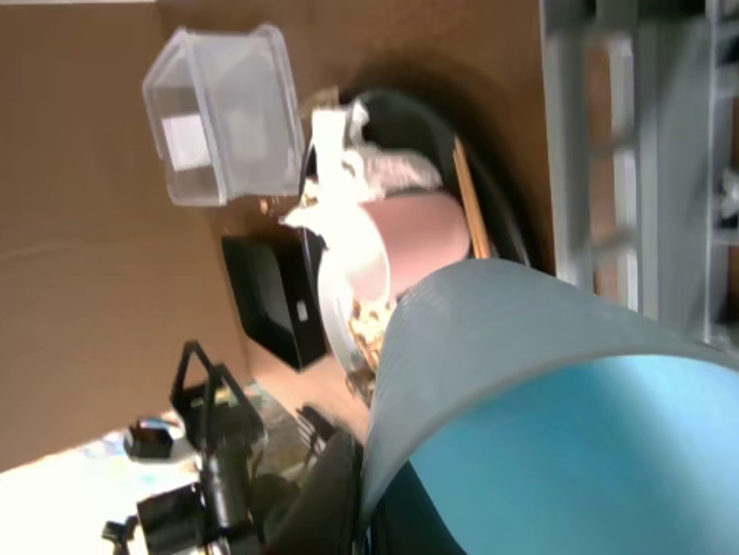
**Question:** Please give distance of the spot at pixel (x=416, y=133) from the spot at pixel (x=250, y=56). Report lengths in inches. No need to be exact.
**Answer:** 10in

**Question:** Is the spot at pixel (x=40, y=461) nearer to the camera than the spot at pixel (x=679, y=437), or the other way round?
**Answer:** The spot at pixel (x=679, y=437)

**Question:** How far off is the spot at pixel (x=416, y=133) from whoever took this picture, in inches? No need to be exact.
**Answer:** 15in

**Question:** Estimate depth: the spot at pixel (x=728, y=221). Report lengths in inches. No need to be exact.
**Answer:** 8in

**Question:** farther from camera: the spot at pixel (x=291, y=28) than the spot at pixel (x=564, y=36)? Write 1 for yes and 0 for no.
**Answer:** 1

**Question:** How far is the spot at pixel (x=40, y=461) from the spot at pixel (x=728, y=221), in inches? No need to be exact.
**Answer:** 45in

**Question:** From this vantage point, how far off is the spot at pixel (x=250, y=56), in inches? No need to be exact.
**Answer:** 21in

